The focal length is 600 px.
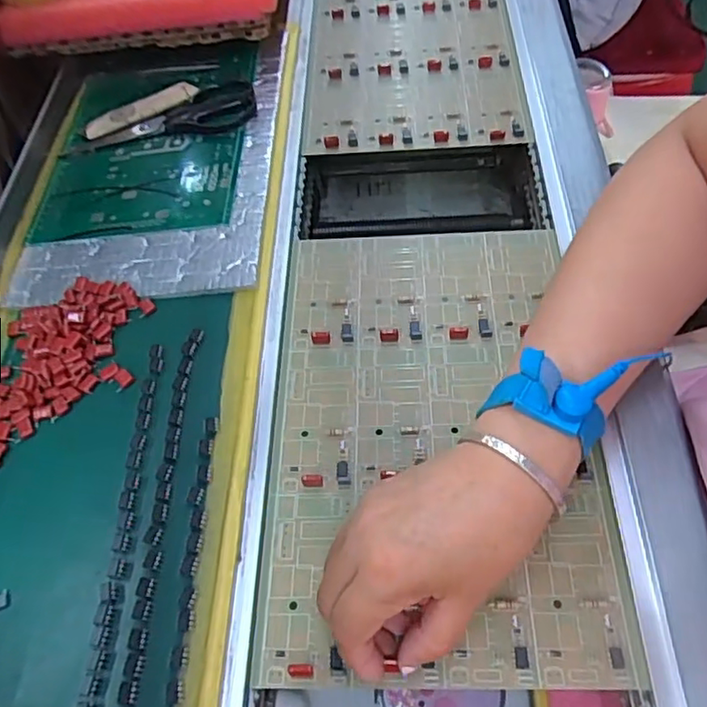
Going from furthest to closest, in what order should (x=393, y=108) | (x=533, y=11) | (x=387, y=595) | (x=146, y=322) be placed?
(x=533, y=11), (x=393, y=108), (x=146, y=322), (x=387, y=595)

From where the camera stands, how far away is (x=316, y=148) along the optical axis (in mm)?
498

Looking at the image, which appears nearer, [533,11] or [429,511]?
[429,511]

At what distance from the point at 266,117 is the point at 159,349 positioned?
0.226 metres

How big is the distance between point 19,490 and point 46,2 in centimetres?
40.5

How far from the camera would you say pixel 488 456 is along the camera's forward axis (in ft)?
0.873

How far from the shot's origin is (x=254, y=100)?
49.6 centimetres

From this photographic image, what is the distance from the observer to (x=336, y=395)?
372 mm

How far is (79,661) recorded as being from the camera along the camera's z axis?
292mm

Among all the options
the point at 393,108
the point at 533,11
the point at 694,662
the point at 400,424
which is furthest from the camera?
the point at 533,11

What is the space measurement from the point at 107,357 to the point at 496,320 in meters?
0.252

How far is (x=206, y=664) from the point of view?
288mm

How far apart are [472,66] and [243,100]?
0.208 meters

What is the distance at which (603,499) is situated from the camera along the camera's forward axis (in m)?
0.320

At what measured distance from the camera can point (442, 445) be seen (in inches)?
13.75

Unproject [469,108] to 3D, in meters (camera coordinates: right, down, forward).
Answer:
(0.099, -0.208, 0.508)

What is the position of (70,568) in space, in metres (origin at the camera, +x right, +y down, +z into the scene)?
(-0.150, 0.114, 0.322)

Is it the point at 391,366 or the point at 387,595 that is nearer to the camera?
the point at 387,595

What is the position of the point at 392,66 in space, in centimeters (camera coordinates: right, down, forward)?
(3.6, -26.1, 54.5)

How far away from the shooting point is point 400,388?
371 mm

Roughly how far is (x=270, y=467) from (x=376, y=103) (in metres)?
0.340

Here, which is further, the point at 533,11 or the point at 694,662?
the point at 533,11

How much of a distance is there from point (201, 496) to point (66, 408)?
11.4 cm
